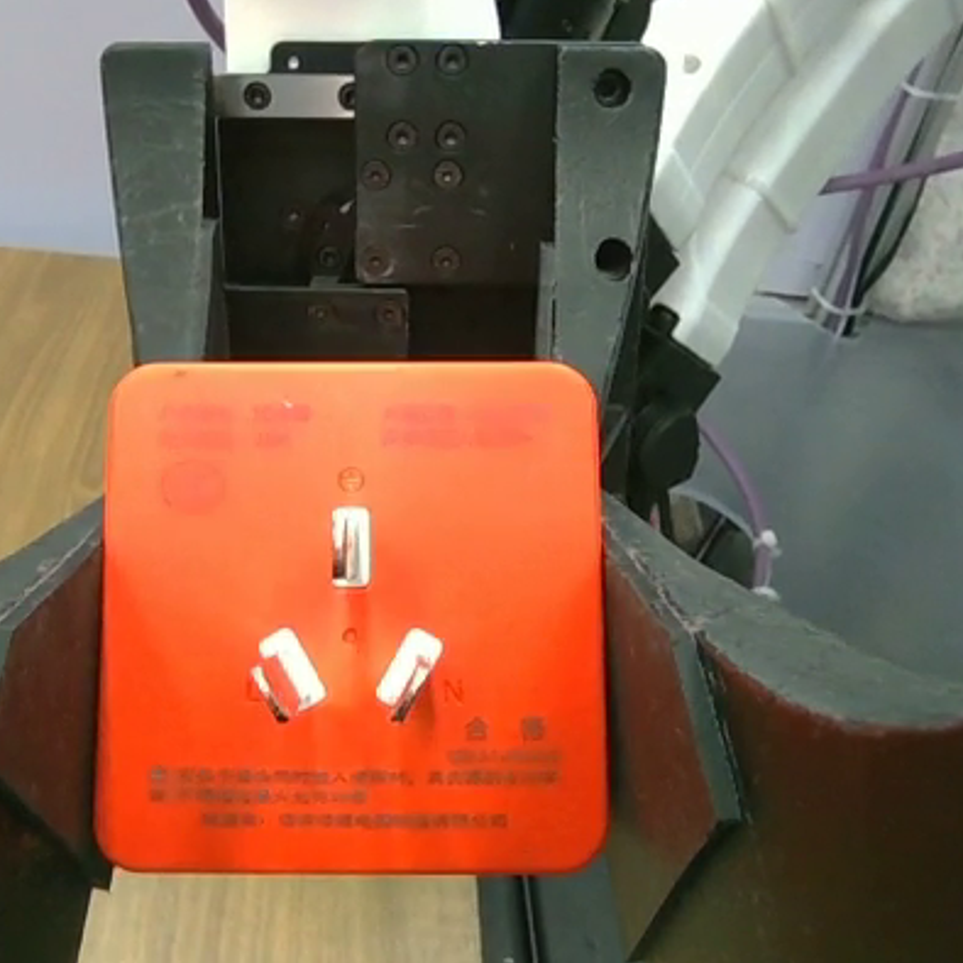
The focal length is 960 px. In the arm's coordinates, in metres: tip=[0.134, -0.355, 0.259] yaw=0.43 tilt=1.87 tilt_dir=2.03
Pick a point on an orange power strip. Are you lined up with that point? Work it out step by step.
Orange power strip: at (355, 556)
Where the gripper would land if lowered straight down: below the image
Gap right in the image ~ -0.001 m
Gap up in the image ~ -0.029 m, after correcting for the viewing angle (in raw pixels, the point is above the landing spot)
Image right, in the arm's axes = (cos(yaw), sin(yaw)) = (cos(0.43), sin(0.43)) = (0.909, 0.417)
Image up, in the arm's axes = (-sin(yaw), cos(yaw)) = (-0.417, 0.909)
Move = gap right * image right + gap up * image up = -0.001 * (0.909, 0.417) + (-0.029) * (-0.417, 0.909) = (0.011, -0.027) m
Goal = tip + move = (0.134, -0.355) + (0.011, -0.027) = (0.145, -0.382) m
Distance to move = sqrt(0.011**2 + (-0.027)**2) = 0.029 m
Lined up (within 0.02 m)? 0.029 >= 0.02, so no
